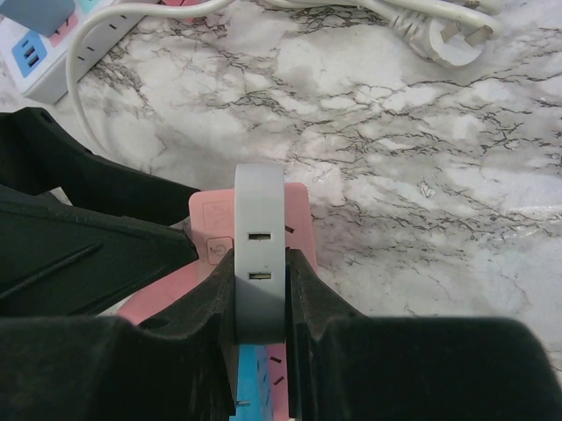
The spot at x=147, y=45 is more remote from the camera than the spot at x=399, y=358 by twenty-seven centimetres.
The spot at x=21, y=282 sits thirteen centimetres from the camera.
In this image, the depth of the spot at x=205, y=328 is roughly seven centimetres.
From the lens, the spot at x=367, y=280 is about twenty-four centimetres away.
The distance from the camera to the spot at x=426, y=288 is twenty-two centimetres.
